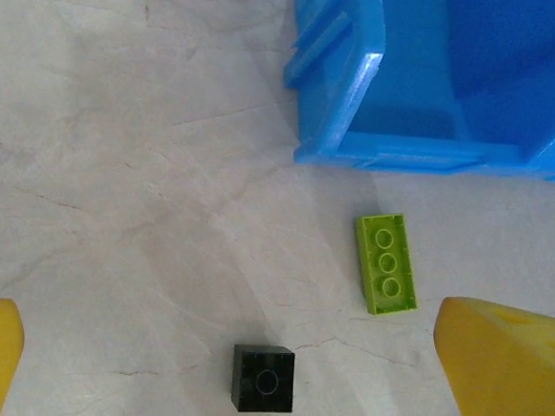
From the camera's view, to catch the small square black brick near (262,368) before it topples sideways into the green lego near (381,234), put the support on its right or left side?
right

If the gripper were directly over the small square black brick near (262,368) but should be over the green lego near (381,234), which way should it shift to correct the error, right or left?
right

Using the usual image convention with the origin at the top-left corner, which has a smaller row index: the small square black brick near (262,368) or the green lego near (381,234)?
the green lego

